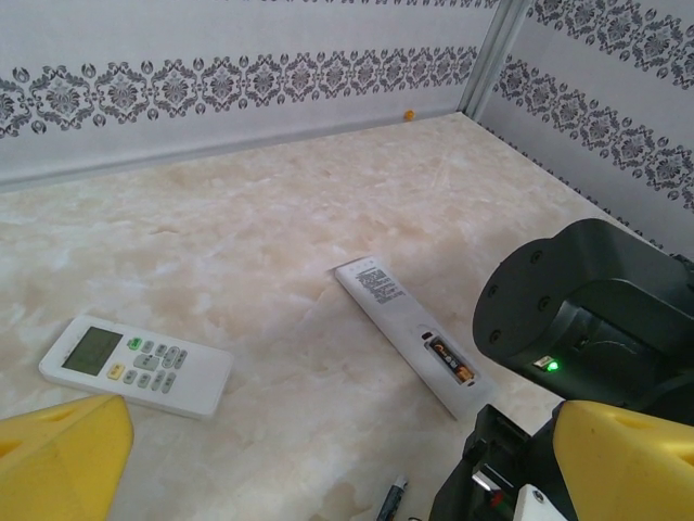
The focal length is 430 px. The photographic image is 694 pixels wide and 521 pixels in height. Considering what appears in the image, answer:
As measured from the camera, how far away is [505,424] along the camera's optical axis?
0.25 m

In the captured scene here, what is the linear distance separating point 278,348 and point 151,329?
0.11 m

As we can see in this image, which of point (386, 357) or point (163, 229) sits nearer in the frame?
point (386, 357)

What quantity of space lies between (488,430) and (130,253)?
34.9 centimetres

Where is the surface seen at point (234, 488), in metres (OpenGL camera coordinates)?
(-0.071, -0.152, -0.286)

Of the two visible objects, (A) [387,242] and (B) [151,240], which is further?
(A) [387,242]

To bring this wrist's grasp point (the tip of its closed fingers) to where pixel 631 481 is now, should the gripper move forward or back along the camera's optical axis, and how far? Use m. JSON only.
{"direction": "back", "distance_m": 0.023}

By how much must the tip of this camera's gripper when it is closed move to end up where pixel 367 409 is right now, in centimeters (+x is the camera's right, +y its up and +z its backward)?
(2.1, -8.4, -25.2)

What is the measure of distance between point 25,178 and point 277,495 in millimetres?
441

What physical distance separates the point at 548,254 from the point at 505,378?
254 millimetres

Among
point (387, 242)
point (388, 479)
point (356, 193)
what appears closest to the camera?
point (388, 479)

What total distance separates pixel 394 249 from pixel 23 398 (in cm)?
36.3

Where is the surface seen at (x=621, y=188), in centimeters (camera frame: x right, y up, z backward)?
(45.7, 12.3, -68.4)

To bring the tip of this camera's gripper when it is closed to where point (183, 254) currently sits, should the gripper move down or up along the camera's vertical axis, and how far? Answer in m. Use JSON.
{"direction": "up", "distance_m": 0.044}

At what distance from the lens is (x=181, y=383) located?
1.033 feet

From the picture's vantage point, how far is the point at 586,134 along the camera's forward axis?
706 mm

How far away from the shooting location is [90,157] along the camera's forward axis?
50.5 centimetres

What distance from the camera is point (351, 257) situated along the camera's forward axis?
467 mm

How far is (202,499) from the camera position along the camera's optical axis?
27.8 cm

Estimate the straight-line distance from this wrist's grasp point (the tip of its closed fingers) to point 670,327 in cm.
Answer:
13.0

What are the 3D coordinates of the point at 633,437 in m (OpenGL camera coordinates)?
(0.050, -0.030, -0.072)

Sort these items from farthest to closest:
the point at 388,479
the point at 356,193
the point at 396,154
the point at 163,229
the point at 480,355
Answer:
the point at 396,154
the point at 356,193
the point at 163,229
the point at 480,355
the point at 388,479

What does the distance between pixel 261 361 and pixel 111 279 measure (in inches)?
6.30

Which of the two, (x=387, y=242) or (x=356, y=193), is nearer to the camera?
(x=387, y=242)

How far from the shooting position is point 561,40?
0.69 meters

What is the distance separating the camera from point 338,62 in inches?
24.59

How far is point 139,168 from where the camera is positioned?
1.645 feet
